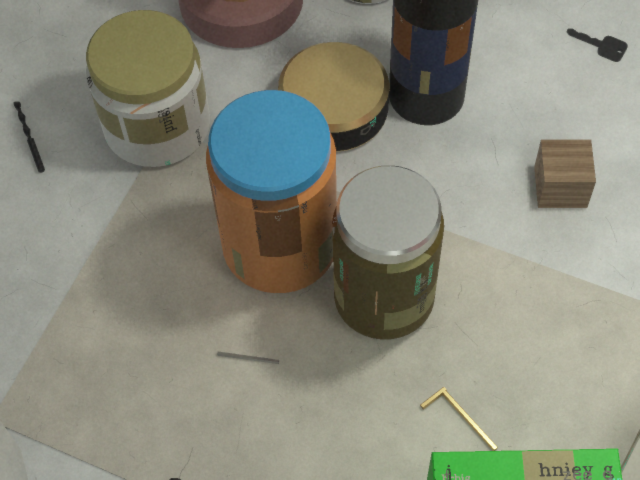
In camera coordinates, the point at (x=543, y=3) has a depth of 99.6 centimeters.
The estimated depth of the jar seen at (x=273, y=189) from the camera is 74.7 centimeters.
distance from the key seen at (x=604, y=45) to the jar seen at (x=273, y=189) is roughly 36.2 centimeters
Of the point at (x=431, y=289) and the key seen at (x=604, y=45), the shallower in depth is the point at (x=431, y=289).
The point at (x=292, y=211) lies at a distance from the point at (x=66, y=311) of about 20.3 centimeters.
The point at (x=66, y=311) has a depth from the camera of 86.5 centimeters.
